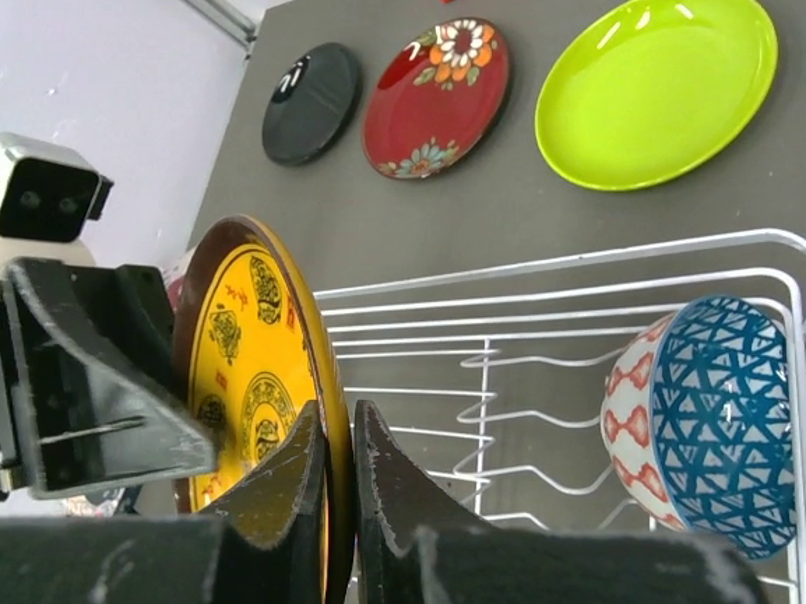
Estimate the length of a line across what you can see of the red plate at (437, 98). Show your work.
Real span ≈ 15.8 cm
Edge pixels: (371, 163), (501, 34)
Apparent span = sqrt((501 - 371)^2 + (163 - 34)^2) = 183 px
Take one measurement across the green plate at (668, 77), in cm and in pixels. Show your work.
Real span ≈ 14.8 cm
Edge pixels: (541, 93), (766, 93)
Apparent span = 766 - 541 = 225 px
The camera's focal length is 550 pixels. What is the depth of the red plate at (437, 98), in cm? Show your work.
Distance from the camera = focal length * real span / apparent span = 550 * 15.8 / 183 = 47.5 cm
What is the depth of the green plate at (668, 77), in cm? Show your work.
Distance from the camera = focal length * real span / apparent span = 550 * 14.8 / 225 = 36.2 cm
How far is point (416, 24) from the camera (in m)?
0.56
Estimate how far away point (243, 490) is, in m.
0.09
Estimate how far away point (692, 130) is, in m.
0.36
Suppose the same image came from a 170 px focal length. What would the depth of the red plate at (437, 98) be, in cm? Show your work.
Distance from the camera = focal length * real span / apparent span = 170 * 15.8 / 183 = 14.7 cm
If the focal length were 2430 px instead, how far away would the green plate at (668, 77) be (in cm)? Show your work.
Distance from the camera = focal length * real span / apparent span = 2430 * 14.8 / 225 = 159.8 cm
